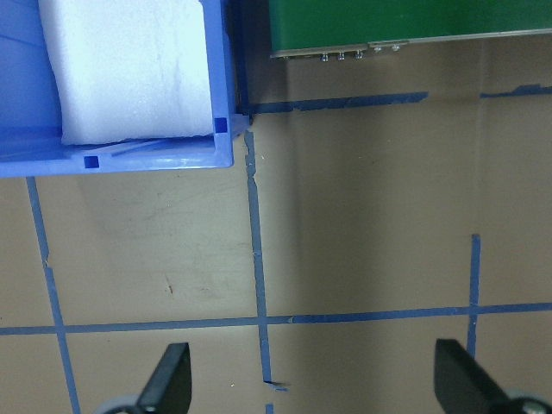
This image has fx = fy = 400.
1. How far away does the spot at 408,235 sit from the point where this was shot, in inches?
Somewhere near 17.2 in.
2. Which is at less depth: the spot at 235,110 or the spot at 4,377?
The spot at 235,110 is in front.
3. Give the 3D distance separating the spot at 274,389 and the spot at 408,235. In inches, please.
About 9.7 in apart.
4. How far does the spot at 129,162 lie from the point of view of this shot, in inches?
Looks like 11.2 in.
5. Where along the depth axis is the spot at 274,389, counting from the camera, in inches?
Estimated at 19.1 in.
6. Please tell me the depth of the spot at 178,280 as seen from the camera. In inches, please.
Depth: 18.0 in.
